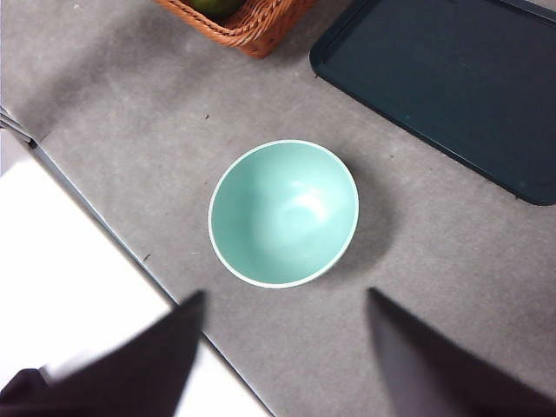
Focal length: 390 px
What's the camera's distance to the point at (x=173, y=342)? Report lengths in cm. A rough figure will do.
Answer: About 9 cm.
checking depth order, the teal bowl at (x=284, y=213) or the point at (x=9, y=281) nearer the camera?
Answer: The teal bowl at (x=284, y=213).
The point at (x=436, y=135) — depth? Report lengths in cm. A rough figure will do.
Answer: About 34 cm.
